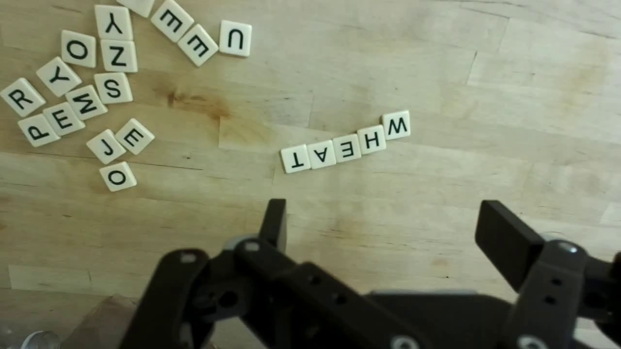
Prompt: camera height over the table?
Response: 241 mm

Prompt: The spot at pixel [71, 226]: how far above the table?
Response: 0 mm

